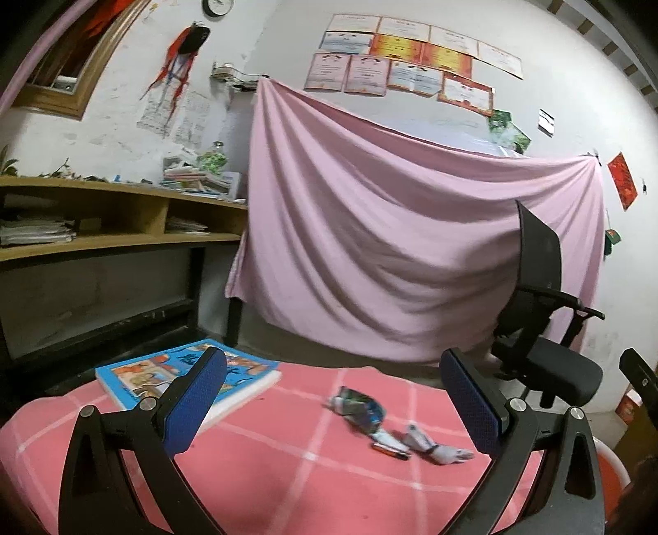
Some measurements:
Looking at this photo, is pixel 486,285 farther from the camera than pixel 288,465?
yes

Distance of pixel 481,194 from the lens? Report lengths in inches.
about 34.4 inches

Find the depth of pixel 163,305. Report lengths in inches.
about 41.1 inches

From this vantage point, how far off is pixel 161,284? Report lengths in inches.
about 40.1 inches

